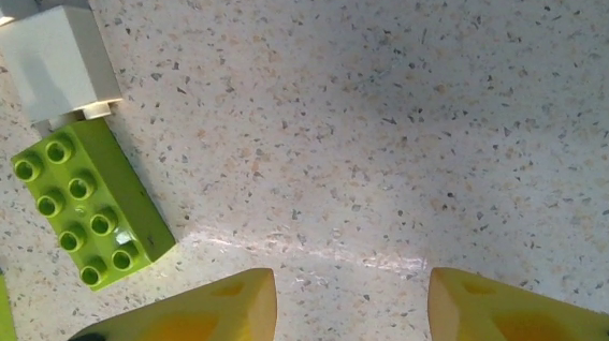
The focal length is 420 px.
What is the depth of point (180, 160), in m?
0.18
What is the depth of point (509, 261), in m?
0.17
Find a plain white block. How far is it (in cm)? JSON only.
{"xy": [54, 49], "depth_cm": 15.8}
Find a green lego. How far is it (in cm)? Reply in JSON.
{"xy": [87, 189], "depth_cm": 15.8}
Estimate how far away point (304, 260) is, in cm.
17.8
